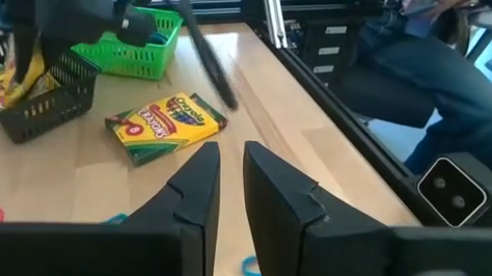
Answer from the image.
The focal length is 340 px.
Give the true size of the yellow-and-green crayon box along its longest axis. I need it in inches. 4.3 inches
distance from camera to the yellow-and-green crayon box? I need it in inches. 13.5 inches
